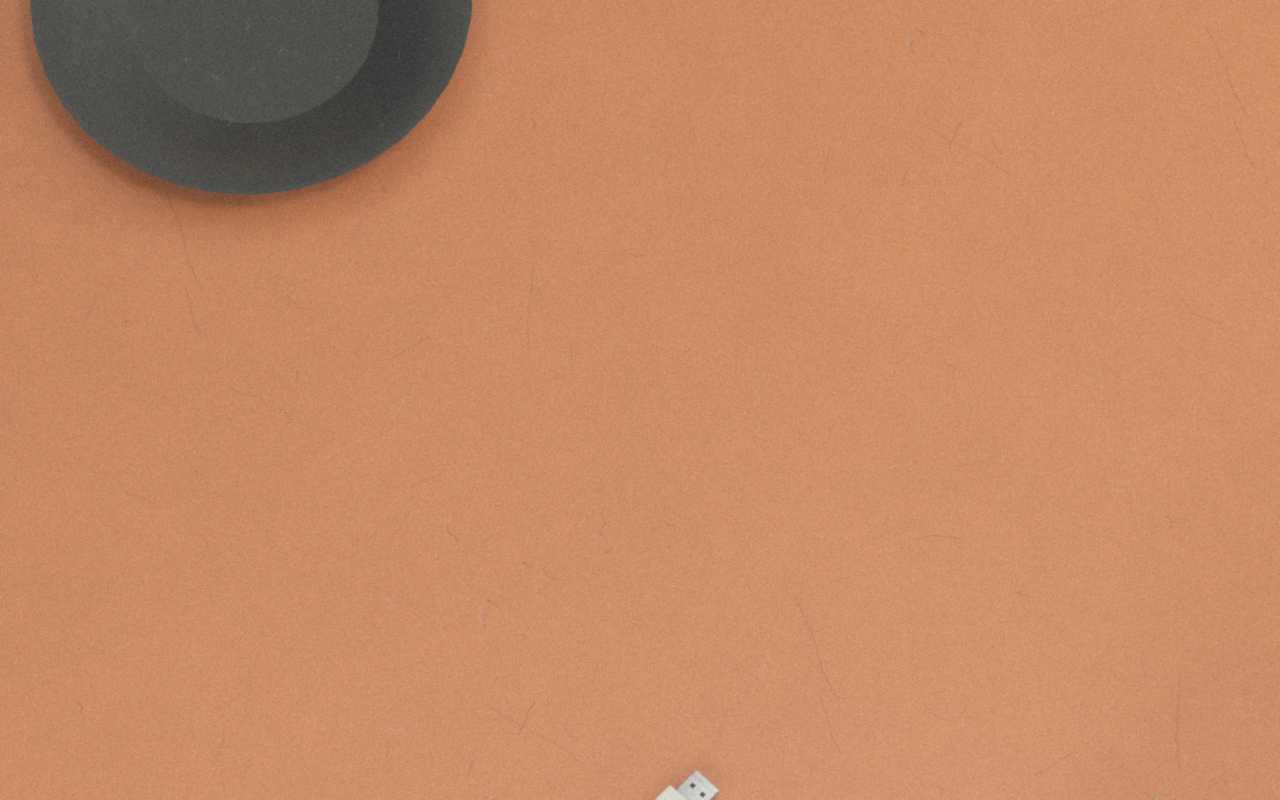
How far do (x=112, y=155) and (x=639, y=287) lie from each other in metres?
0.220

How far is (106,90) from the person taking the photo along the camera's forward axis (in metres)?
1.836

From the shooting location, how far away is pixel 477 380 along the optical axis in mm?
1802

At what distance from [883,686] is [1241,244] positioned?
240 millimetres

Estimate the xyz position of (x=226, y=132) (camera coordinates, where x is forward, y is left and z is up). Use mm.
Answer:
(1836, 167, 108)

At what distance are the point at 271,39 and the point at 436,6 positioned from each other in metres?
0.069

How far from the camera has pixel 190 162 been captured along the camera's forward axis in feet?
5.976

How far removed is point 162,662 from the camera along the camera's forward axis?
1.755 metres

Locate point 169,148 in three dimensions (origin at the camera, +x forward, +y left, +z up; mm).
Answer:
(1825, 189, 101)

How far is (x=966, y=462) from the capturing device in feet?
5.879

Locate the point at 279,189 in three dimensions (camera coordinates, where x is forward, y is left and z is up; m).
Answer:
(1.813, 0.144, 0.084)

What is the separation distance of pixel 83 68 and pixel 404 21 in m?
0.131

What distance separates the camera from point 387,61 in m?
1.848

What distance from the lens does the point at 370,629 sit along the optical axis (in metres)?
1.761

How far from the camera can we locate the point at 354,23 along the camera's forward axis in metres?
1.859

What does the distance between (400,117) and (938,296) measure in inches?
8.95

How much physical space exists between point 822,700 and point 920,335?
0.159 metres

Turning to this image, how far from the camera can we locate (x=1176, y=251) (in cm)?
182.9
